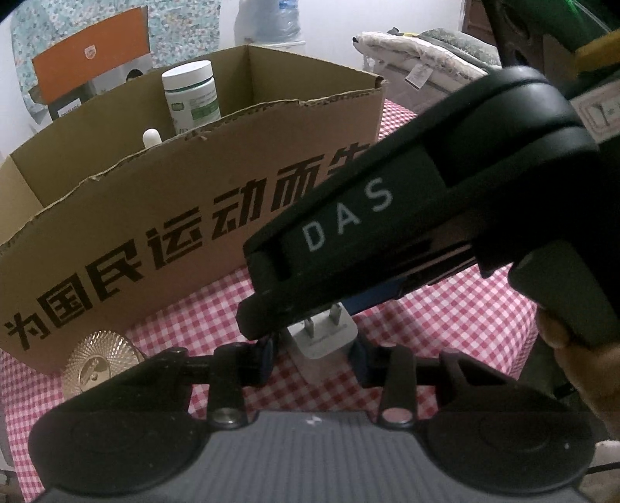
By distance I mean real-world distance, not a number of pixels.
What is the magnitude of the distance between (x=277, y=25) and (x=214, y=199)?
1.785 metres

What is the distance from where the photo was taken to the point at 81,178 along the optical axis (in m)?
0.249

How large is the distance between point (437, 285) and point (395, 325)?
4.9 centimetres

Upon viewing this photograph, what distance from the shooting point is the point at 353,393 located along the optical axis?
152mm

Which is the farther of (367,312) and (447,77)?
(447,77)

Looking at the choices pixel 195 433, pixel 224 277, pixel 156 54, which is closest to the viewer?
pixel 195 433

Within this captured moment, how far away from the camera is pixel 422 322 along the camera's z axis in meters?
0.178

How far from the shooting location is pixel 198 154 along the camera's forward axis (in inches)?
4.85

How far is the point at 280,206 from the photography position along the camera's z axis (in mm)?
185

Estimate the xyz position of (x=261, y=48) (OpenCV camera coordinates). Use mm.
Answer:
(-56, -236, 248)

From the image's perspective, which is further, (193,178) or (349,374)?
(349,374)

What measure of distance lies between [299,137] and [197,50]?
6.007 feet

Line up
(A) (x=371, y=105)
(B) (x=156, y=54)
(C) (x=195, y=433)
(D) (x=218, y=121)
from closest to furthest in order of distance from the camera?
(C) (x=195, y=433) < (D) (x=218, y=121) < (A) (x=371, y=105) < (B) (x=156, y=54)

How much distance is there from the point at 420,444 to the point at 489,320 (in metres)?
0.158

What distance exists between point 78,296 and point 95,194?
0.069m

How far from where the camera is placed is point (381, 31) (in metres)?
1.762

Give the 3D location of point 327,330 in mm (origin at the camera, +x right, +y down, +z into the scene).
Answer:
(6, 28, 121)

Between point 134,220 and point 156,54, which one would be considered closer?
point 134,220

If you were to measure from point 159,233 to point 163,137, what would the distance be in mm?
222

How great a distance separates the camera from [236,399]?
68mm

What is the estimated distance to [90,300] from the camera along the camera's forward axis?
0.443 feet

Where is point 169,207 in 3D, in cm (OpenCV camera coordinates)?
(-7.4, -2.9, 13.4)

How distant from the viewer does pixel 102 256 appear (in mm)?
124
